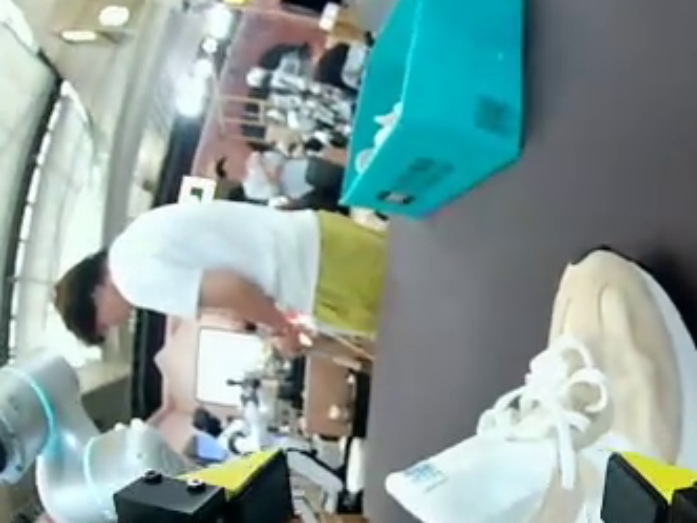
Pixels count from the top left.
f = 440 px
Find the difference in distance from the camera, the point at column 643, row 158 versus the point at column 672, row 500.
about 20.5 centimetres
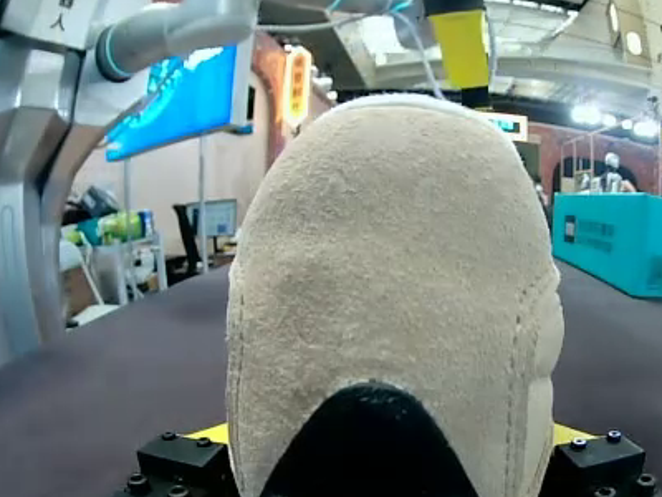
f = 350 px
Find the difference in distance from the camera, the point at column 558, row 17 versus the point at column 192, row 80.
about 233.3 centimetres
